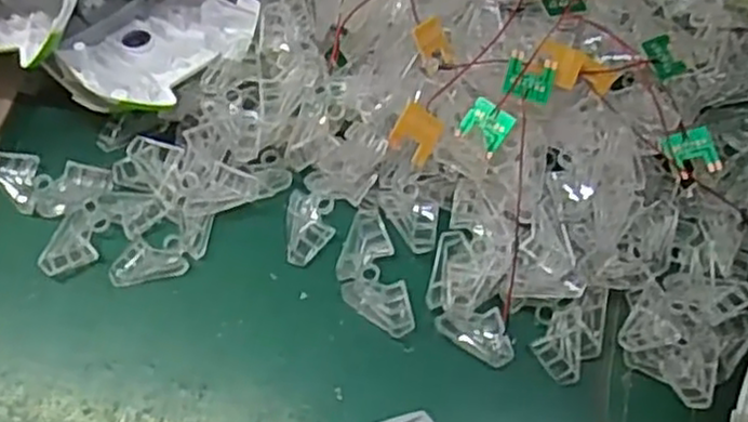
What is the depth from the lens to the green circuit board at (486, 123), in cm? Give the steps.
Edge pixels: (467, 111), (505, 138)
True size across the view ≈ 2.4 cm
Apparent size = √((505 - 467)² + (138 - 111)²) = 47 px
Focal length ≈ 780 px
Distance = focal length · true size / apparent size = 780 · 2.4 / 47 = 39.8 cm
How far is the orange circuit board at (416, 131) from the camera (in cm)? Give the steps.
Edge pixels: (422, 105), (393, 147)
True size across the view ≈ 2.6 cm
Apparent size = √((422 - 393)² + (147 - 105)²) = 51 px
Distance = focal length · true size / apparent size = 780 · 2.6 / 51 = 39.8 cm
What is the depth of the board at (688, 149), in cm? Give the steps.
Edge pixels: (664, 154), (713, 137)
True size across the view ≈ 2.8 cm
Apparent size = √((713 - 664)² + (154 - 137)²) = 52 px
Distance = focal length · true size / apparent size = 780 · 2.8 / 52 = 42.0 cm
